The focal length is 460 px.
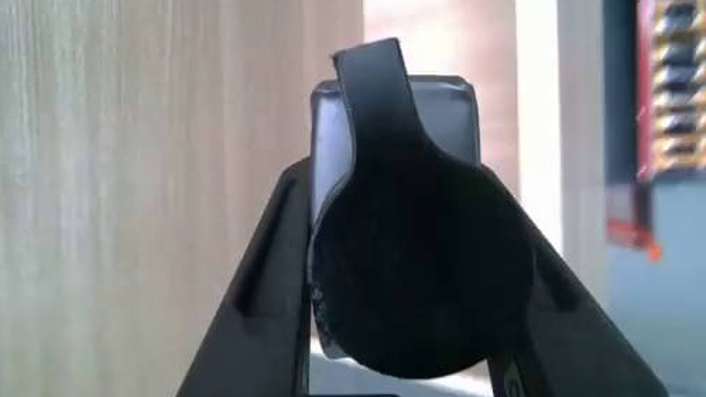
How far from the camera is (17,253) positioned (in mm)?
270

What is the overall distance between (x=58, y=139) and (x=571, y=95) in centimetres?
33.0

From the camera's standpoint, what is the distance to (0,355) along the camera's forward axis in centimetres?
26.2

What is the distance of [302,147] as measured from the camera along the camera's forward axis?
0.480 meters

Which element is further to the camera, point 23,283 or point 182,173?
point 182,173

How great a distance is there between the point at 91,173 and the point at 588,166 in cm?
32.8

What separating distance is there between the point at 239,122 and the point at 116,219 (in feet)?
0.461

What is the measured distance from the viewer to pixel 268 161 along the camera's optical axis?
0.440 m

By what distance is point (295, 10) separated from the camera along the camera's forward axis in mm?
477

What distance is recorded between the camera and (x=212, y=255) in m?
0.386

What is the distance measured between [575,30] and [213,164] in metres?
0.287

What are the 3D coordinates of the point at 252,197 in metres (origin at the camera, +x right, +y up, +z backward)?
(-0.093, 0.001, -0.423)

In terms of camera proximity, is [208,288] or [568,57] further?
[208,288]

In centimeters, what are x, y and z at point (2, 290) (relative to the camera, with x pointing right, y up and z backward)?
(-20.6, -5.4, -26.3)

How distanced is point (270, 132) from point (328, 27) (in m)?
0.159

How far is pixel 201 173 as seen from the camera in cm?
37.9

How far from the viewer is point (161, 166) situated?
13.74 inches

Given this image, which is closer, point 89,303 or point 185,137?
point 89,303

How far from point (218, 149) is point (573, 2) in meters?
0.287

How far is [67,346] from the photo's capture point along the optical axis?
29.1 cm

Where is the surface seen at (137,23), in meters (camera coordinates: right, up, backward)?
(-0.159, 0.130, -0.336)
